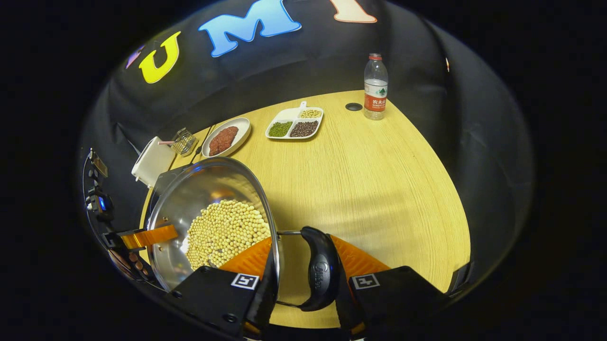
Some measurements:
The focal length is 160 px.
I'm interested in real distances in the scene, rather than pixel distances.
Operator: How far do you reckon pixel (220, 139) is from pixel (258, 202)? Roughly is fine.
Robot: 40cm
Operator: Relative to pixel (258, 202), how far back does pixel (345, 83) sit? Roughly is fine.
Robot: 30cm
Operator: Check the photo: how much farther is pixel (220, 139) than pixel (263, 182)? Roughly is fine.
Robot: 13cm
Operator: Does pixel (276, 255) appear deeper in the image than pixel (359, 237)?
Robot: No
